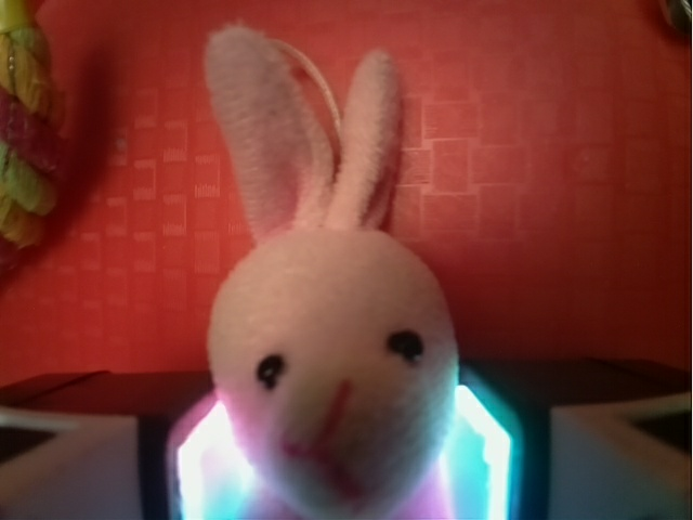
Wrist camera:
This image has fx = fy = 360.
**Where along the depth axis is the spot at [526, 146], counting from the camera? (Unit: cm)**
6.2 cm

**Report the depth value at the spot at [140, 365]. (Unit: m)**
0.084 m

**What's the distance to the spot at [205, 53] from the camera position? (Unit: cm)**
7.5 cm

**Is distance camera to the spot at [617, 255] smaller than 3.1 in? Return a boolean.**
true

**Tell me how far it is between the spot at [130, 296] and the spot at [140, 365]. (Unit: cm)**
1.7 cm

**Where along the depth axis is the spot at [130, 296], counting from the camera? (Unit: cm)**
8.3 cm

